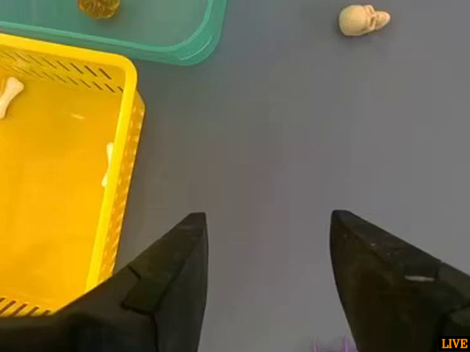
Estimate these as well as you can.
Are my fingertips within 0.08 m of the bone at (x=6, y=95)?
No

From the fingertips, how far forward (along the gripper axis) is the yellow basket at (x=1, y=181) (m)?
Approx. 0.126 m

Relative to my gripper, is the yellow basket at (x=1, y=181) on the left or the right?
Left

